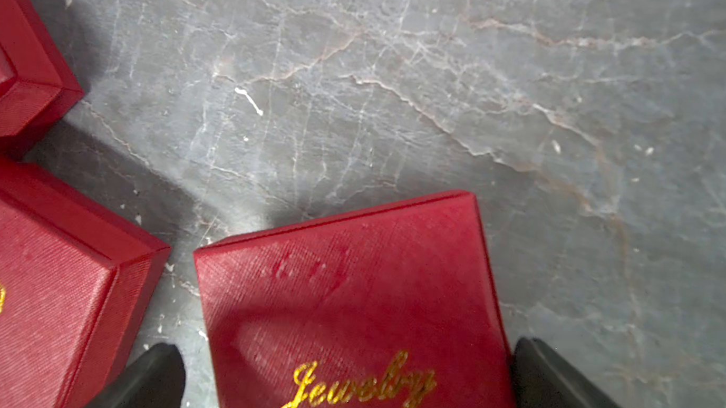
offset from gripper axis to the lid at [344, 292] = left by 0.1 in, up by 0.6 in
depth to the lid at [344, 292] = 3.8 in
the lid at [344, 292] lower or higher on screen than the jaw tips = higher
